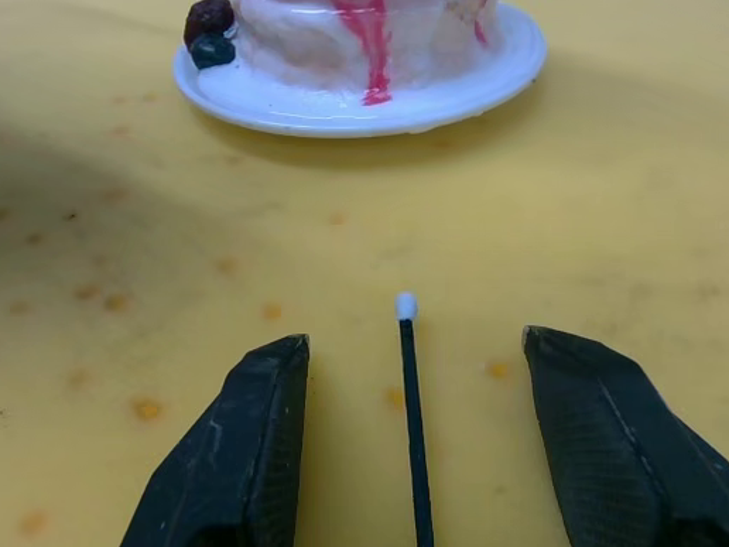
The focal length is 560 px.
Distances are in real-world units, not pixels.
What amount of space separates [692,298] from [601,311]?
21mm

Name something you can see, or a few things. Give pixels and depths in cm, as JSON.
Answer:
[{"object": "match", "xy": [411, 433], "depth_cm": 9.5}]

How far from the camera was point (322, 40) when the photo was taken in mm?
150

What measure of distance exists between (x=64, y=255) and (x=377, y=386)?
0.283 ft

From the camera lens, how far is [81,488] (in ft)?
0.305

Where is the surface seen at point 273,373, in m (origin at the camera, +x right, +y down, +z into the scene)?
(-0.013, 0.015, 0.080)

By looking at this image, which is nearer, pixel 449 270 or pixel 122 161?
pixel 449 270

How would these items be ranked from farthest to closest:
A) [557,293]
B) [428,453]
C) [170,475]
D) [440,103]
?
[440,103]
[557,293]
[428,453]
[170,475]

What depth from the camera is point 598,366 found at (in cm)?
7.7

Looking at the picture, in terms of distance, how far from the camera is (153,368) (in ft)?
0.364

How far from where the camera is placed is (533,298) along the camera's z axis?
0.392 feet

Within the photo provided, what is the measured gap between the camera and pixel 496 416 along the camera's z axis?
0.099 meters

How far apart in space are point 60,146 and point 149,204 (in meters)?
0.050

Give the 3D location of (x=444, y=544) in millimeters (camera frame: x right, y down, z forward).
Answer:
(12, 42, 83)

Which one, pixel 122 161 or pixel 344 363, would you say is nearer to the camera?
pixel 344 363

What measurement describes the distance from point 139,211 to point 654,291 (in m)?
0.127

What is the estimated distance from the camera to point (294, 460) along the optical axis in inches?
3.44

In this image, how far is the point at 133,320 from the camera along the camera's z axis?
12.0 cm
